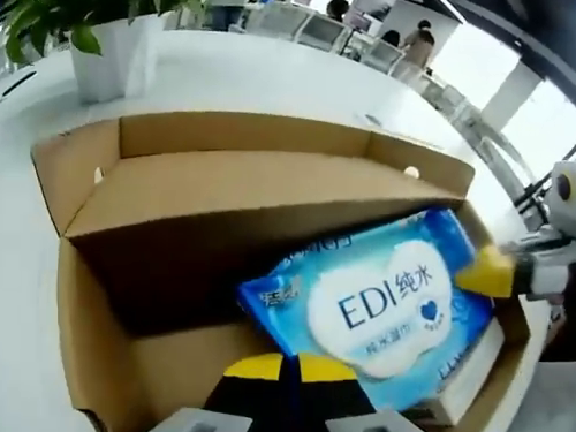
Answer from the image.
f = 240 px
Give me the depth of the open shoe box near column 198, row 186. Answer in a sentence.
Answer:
The camera is 119 millimetres from the open shoe box near column 198, row 186.
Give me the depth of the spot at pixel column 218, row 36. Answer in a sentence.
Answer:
The camera is 591 millimetres from the spot at pixel column 218, row 36.
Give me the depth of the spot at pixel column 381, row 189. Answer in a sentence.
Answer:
The camera is 152 millimetres from the spot at pixel column 381, row 189.
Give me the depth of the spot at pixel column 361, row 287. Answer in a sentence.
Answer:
The camera is 129 millimetres from the spot at pixel column 361, row 287.
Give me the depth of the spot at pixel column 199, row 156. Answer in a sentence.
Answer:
The camera is 195 millimetres from the spot at pixel column 199, row 156.
